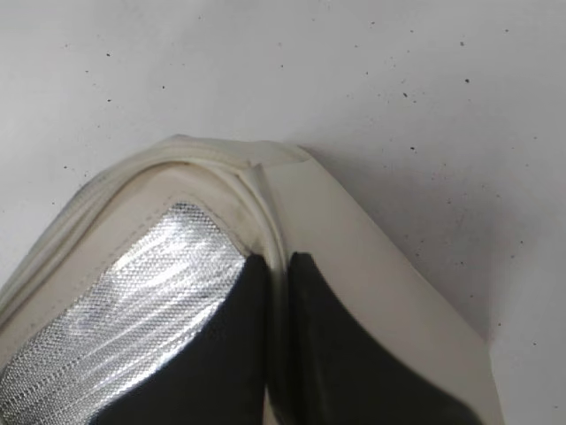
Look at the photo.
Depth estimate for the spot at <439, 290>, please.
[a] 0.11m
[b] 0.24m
[b]
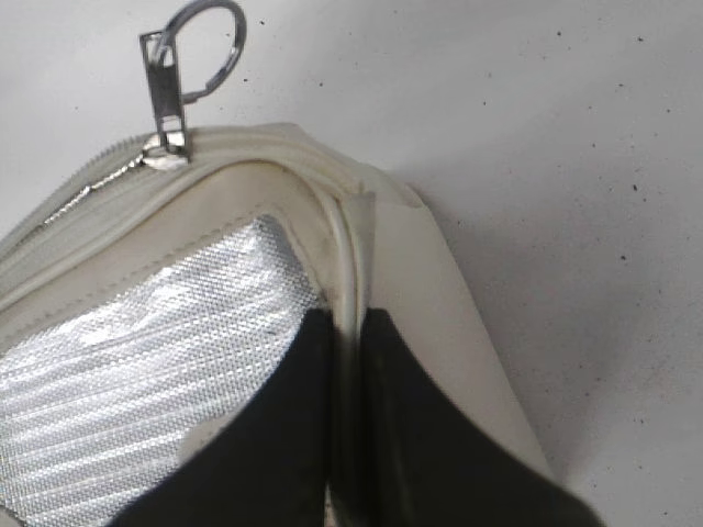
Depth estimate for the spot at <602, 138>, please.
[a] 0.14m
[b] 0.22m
[b]
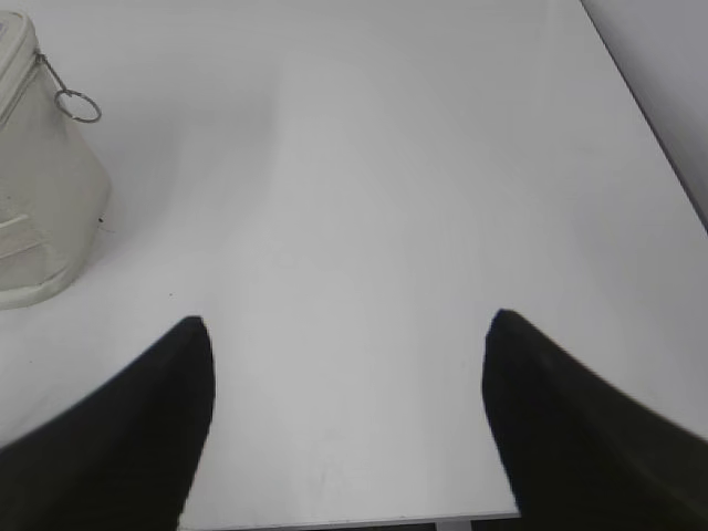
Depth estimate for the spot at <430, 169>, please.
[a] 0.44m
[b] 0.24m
[a]
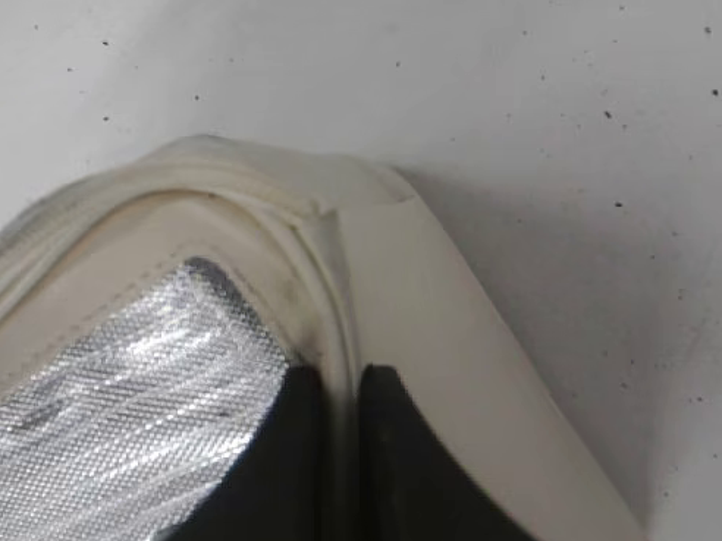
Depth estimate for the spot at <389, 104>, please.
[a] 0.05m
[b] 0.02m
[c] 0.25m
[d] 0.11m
[c]
